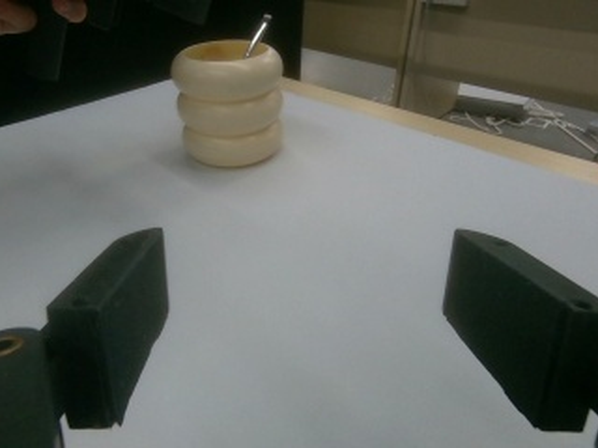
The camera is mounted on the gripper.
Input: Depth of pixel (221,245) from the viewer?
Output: 300 mm
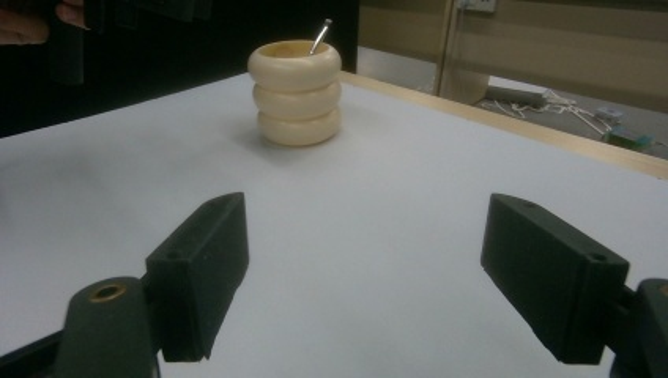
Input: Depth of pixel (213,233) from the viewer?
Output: 76 mm
